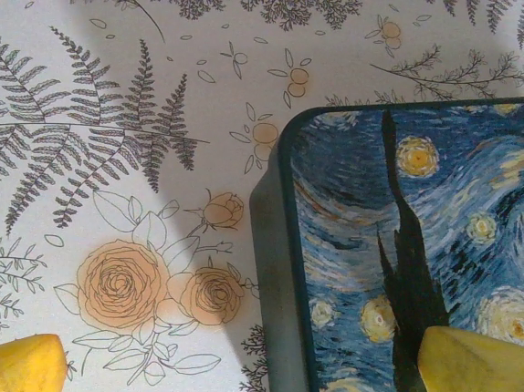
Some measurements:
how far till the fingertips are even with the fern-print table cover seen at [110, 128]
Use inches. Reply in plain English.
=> To be level with the fern-print table cover seen at [110, 128], the gripper must still advance 4.0 in.
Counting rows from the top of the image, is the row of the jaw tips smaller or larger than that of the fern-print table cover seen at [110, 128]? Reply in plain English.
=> The row number is larger for the jaw tips.
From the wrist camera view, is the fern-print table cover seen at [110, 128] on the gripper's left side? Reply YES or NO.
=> YES
